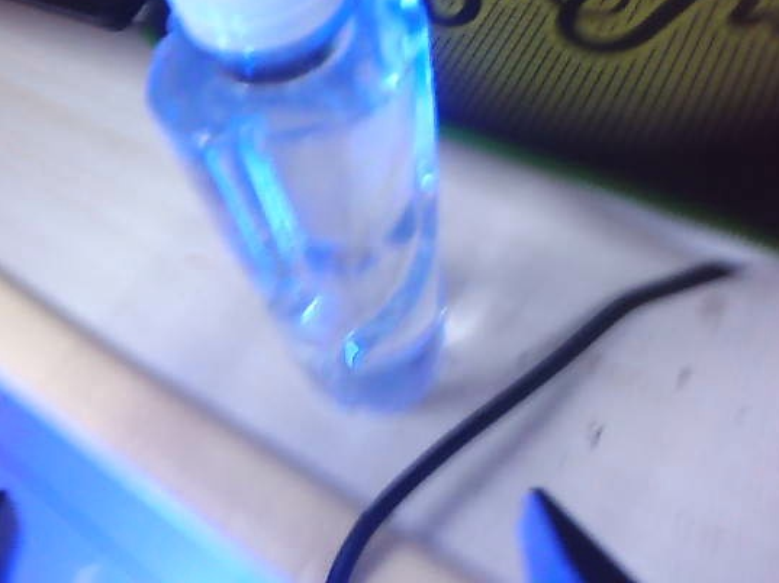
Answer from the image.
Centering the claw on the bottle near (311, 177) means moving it 0.4 cm right and 2.6 cm up.
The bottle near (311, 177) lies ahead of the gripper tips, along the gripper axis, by 4.9 cm.
